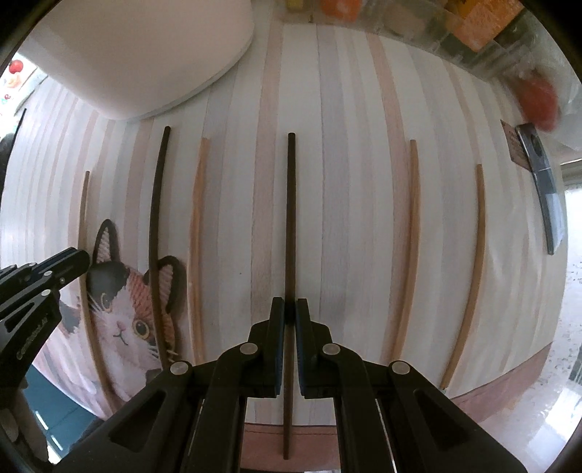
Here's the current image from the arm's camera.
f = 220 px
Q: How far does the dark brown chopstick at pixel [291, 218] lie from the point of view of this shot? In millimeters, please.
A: About 106 millimeters.
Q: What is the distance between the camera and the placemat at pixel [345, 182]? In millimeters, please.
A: About 103 millimeters.
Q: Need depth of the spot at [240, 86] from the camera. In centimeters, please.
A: About 10.4 centimeters.
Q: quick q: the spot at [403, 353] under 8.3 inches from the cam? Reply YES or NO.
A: YES.
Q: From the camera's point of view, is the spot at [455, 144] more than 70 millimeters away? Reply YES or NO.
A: YES.
